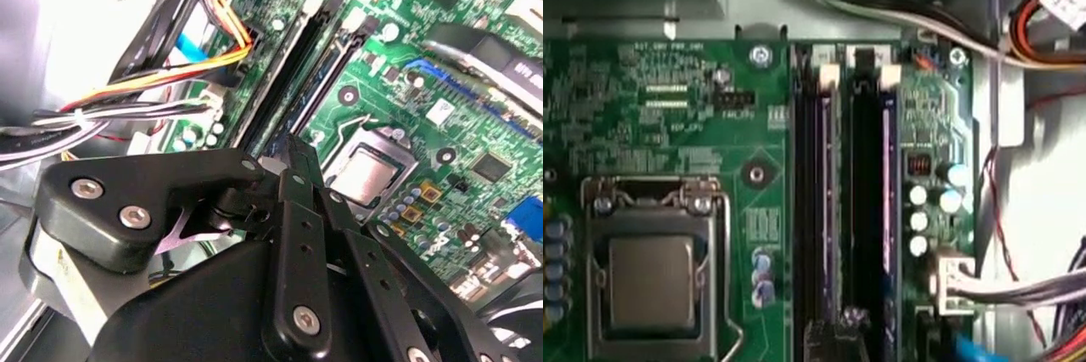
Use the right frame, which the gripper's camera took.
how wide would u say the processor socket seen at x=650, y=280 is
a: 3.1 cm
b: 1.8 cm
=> a
